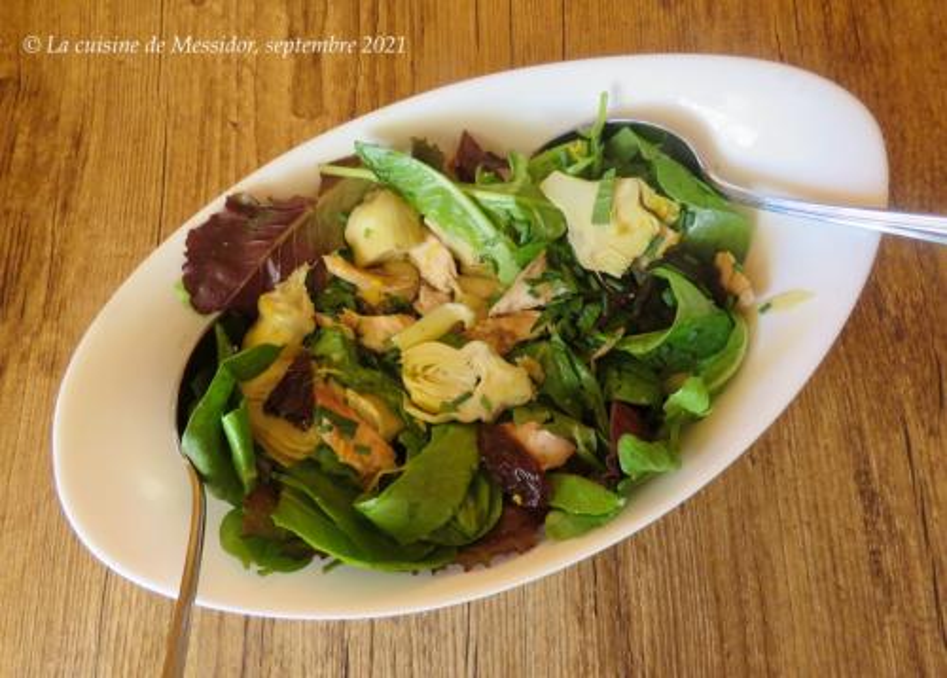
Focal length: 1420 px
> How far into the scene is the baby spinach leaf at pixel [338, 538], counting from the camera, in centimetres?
51.6
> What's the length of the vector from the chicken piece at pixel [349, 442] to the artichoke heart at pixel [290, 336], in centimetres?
4.9
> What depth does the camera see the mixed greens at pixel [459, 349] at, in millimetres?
554
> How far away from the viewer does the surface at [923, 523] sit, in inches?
22.6
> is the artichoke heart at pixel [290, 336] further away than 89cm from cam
No.
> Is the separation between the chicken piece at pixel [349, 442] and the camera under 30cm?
No.
